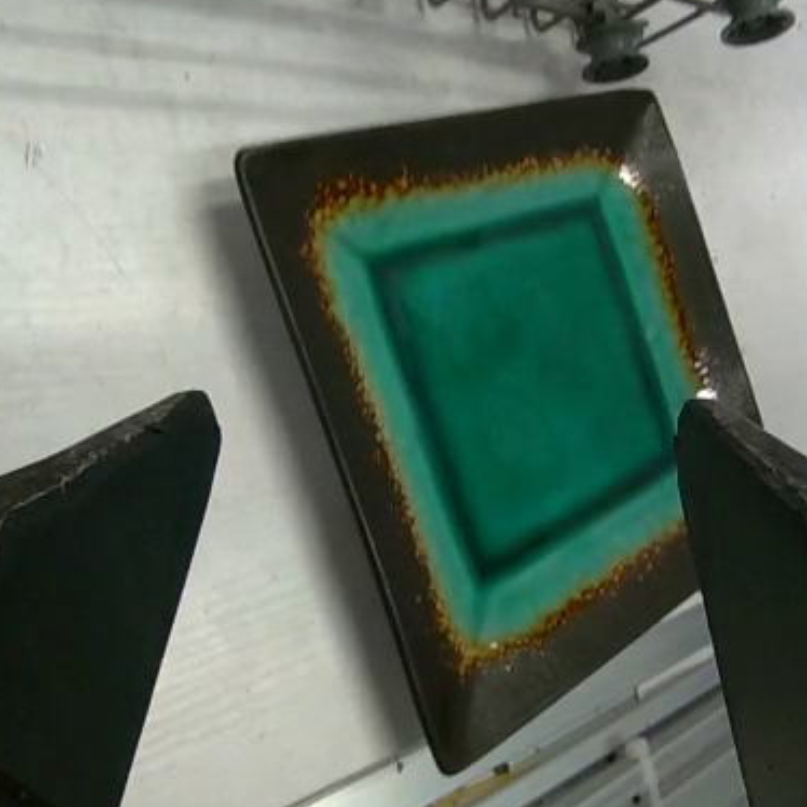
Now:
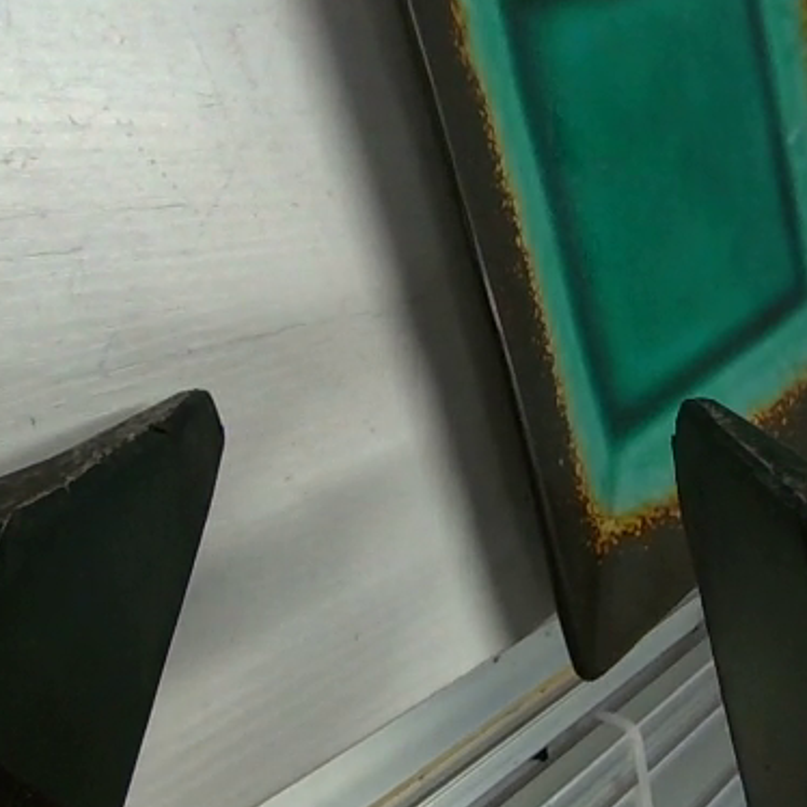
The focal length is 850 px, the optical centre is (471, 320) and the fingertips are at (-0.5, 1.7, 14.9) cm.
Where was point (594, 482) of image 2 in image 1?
[458, 616]
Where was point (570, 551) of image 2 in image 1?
[426, 671]
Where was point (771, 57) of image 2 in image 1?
[624, 275]
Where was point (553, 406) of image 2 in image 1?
[411, 556]
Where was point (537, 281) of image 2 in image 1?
[397, 464]
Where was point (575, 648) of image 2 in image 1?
[434, 749]
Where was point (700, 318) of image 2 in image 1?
[563, 484]
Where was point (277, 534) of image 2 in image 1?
[196, 656]
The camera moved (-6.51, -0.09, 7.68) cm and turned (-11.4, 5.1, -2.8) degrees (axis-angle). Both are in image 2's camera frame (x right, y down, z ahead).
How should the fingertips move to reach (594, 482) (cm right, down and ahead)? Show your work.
In image 1: (458, 616)
Lens distortion: small
Without the rotation = (458, 616) rotated by (11.4, -5.1, 2.8) degrees = (374, 435)
Parallax in x = 374 - 594 = -220 px
Pixels from centre = 374 - 471 = -97 px
Depth = (focal length * move right - pixels from centre * move ahead) / parallax = (850 * (-6.51) - (-97) * 7.68) / (-220) = (-5533.5 - (-744.96)) / (-220) = -4788.54 / (-220) = 21.8 cm
Right of the camera = (x - centre x) * depth / focal length = (594 - 471) * 21.8 / 850 = 3.2 cm
Down from the camera = (y - centre y) * depth / focal length = (482 - 320) * 21.8 / 850 = 4.2 cm
From the fingertips = (right, down, depth) - fingertips = (3.2, 4.2, 21.8) - (-0.5, 1.7, 14.9) = (3.7, 2.5, 6.9) cm
Would closing now pinch that exact spot? no
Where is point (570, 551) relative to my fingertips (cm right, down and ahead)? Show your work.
In image 1: (426, 671)
Lens distortion: small
Without the rotation = (426, 671) rotated by (11.4, -5.1, 2.8) degrees = (342, 484)
Parallax in x = 342 - 570 = -228 px
Pixels from centre = 342 - 471 = -129 px
Depth = (focal length * move right - pixels from centre * move ahead) / parallax = (850 * (-6.51) - (-129) * 7.68) / (-228) = (-5533.5 - (-990.72)) / (-228) = -4542.78 / (-228) = 19.9 cm
Right of the camera = (x - centre x) * depth / focal length = (570 - 471) * 19.9 / 850 = 2.3 cm
Down from the camera = (y - centre y) * depth / focal length = (551 - 320) * 19.9 / 850 = 5.4 cm
From the fingertips = (right, down, depth) - fingertips = (2.3, 5.4, 19.9) - (-0.5, 1.7, 14.9) = (2.8, 3.7, 5.0) cm
Would closing now pinch that exact spot? no
